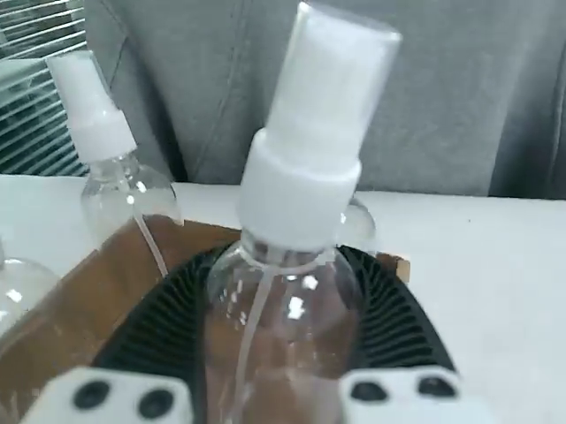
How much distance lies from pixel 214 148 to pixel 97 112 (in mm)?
268

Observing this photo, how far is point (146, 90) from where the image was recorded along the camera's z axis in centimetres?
44.0

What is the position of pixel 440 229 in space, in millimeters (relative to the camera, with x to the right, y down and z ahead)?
(134, 15, 355)

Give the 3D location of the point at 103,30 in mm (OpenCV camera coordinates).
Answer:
(-192, -187, 411)

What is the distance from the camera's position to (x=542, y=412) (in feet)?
0.710

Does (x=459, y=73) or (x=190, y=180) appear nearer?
(x=459, y=73)

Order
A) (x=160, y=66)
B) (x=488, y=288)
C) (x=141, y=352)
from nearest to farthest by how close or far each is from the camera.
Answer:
(x=141, y=352) < (x=488, y=288) < (x=160, y=66)

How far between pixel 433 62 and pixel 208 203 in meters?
0.265

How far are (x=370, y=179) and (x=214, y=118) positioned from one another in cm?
17.5

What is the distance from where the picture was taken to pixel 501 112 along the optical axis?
0.354 m

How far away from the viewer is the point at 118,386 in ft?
0.245

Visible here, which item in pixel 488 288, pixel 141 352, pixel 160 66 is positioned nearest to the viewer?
pixel 141 352

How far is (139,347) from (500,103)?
364mm

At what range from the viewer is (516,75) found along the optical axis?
339 mm

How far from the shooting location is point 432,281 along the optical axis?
0.304m

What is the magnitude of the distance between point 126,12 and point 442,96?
308 mm

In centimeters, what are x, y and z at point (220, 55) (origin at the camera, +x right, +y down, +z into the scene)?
(-6.5, -14.7, 37.4)

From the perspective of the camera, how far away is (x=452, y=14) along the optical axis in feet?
1.030

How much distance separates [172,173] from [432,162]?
306mm

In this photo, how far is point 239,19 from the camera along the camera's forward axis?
13.65 inches

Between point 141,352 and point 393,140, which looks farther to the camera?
point 393,140

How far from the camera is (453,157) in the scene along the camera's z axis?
375 millimetres
